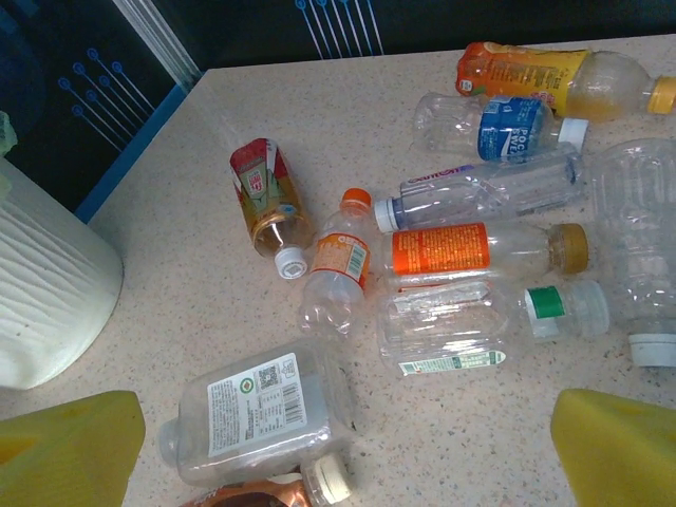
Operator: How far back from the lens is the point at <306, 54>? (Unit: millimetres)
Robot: 687 millimetres
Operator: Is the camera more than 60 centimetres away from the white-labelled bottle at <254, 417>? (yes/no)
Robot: no
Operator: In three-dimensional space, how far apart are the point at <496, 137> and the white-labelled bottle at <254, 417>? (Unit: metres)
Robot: 0.327 metres
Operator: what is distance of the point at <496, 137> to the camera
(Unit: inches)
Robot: 15.2 inches
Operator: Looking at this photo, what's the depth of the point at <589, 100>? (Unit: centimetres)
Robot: 39.1 centimetres
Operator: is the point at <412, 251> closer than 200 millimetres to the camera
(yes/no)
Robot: no
